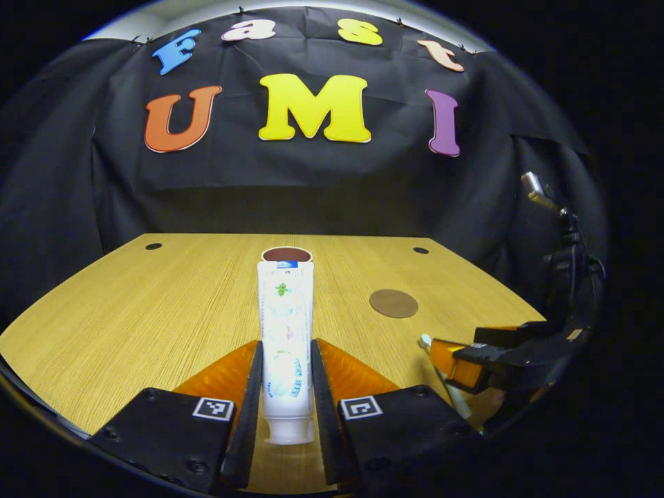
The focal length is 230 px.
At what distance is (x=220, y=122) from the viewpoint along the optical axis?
19.62 inches

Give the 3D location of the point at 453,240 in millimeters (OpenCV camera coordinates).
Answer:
(450, -38, 724)

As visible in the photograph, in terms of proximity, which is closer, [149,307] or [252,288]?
[149,307]

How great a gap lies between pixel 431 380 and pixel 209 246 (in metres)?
0.583

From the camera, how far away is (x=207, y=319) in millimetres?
262

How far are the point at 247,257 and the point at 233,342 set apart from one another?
0.286 meters

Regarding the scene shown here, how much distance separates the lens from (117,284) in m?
0.272

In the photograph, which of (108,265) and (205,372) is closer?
(205,372)

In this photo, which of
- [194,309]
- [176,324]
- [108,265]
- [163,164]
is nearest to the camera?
[176,324]

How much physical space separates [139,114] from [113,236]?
0.536 meters

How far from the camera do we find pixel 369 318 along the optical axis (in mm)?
313

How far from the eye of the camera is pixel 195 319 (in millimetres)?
255

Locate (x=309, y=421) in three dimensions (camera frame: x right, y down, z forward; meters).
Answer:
(-0.006, 0.124, 0.099)

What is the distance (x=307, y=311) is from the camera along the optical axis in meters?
0.127

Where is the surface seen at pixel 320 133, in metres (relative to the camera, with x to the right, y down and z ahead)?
(-0.016, -0.379, 0.558)

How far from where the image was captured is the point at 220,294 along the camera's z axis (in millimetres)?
327

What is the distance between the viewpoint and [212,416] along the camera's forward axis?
4.7 centimetres

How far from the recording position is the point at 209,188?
21.99 inches

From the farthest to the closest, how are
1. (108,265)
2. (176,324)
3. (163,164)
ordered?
(163,164) > (108,265) > (176,324)

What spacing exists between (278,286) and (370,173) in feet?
1.921

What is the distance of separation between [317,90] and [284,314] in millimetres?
694

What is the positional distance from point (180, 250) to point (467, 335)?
2.152ft

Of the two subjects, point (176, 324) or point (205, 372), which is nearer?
point (205, 372)
